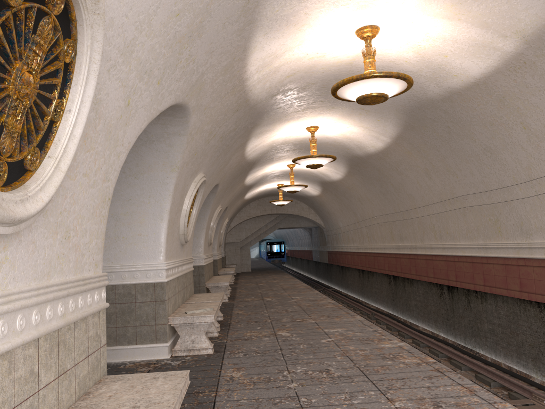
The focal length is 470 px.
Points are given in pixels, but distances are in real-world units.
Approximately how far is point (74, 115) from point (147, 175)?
11.8 feet

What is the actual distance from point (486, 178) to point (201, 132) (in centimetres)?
513

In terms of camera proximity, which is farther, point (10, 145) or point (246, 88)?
point (246, 88)

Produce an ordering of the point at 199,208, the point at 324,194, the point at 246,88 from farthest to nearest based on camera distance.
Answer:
the point at 324,194 → the point at 199,208 → the point at 246,88

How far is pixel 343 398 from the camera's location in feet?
13.7

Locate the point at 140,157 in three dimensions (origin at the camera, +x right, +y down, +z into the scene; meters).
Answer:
(-1.62, -0.57, 5.80)

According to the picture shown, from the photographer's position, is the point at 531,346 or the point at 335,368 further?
the point at 531,346

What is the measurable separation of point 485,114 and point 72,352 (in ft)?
21.6

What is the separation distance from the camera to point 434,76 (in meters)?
7.00

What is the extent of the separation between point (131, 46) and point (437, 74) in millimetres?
5246

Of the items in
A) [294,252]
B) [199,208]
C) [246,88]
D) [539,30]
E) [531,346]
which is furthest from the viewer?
[294,252]

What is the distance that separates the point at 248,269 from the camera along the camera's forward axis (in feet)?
88.8

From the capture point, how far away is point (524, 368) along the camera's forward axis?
8.00 m

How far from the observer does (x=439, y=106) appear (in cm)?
780

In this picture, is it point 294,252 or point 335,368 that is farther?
point 294,252

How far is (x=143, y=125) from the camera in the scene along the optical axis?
153 inches

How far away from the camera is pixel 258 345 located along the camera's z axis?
655 cm

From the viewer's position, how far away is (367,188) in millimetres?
14637

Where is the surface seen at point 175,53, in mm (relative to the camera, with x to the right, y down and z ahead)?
(-764, -1187, 3714)

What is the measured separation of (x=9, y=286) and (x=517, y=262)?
25.8ft

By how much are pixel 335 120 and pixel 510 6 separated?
5.33 metres

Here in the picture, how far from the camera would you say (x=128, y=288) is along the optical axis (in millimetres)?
6121

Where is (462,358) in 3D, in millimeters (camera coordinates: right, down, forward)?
(3497, 2840, 8700)
